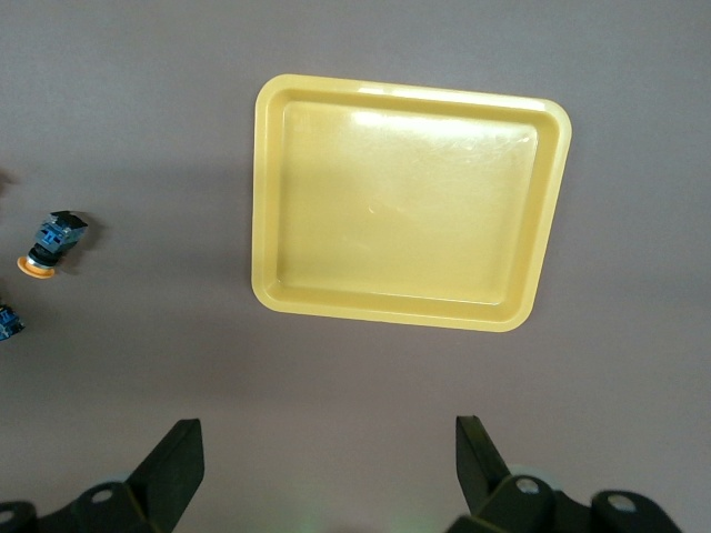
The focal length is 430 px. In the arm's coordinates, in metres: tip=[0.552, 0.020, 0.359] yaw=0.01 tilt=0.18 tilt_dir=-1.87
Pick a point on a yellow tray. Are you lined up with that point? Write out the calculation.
Yellow tray: at (406, 199)
Where the gripper would land: (362, 232)
Gap right in the image ≈ 0.051 m
Gap up in the image ≈ 0.038 m
Image right, in the arm's axes = (cos(yaw), sin(yaw)) = (cos(0.01), sin(0.01)) = (1.000, 0.010)
Image up, in the arm's axes = (-sin(yaw), cos(yaw)) = (-0.010, 1.000)
Move = gap right × image right + gap up × image up = 0.051 × (1.000, 0.010) + 0.038 × (-0.010, 1.000) = (0.051, 0.039) m
Target = tip + move = (0.552, 0.020) + (0.051, 0.039) = (0.603, 0.059) m
Length of the move = √(0.051² + 0.039²) = 0.064 m
Lined up (within 0.02 m)? 0.064 ≥ 0.02, so no
